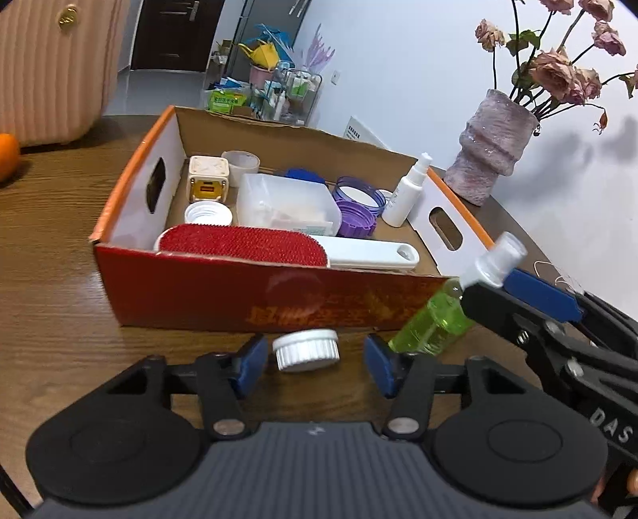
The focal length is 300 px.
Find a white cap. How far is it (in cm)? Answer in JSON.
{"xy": [306, 352], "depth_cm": 15.8}
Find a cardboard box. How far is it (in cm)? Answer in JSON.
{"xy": [239, 291], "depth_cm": 15.7}
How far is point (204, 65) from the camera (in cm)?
343.5
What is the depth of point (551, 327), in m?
0.096
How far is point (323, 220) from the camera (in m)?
0.254
